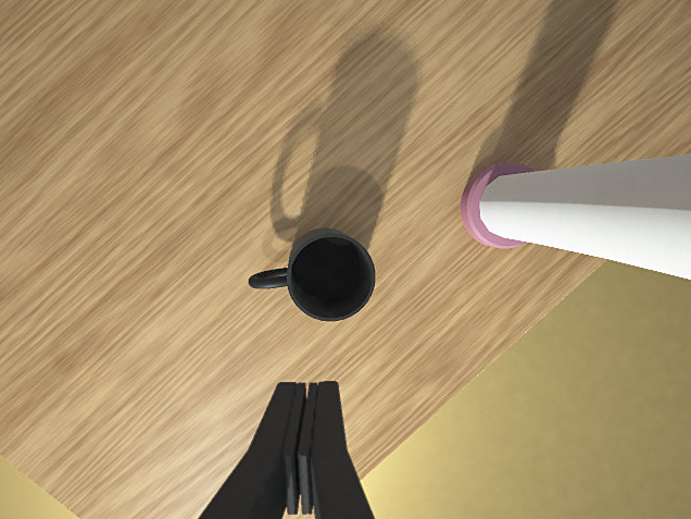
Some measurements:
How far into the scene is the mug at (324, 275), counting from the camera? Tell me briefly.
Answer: Maybe 425 millimeters.
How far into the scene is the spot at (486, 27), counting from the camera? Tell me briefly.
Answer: Maybe 413 millimeters.
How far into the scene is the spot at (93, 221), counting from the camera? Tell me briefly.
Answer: Maybe 394 millimeters.
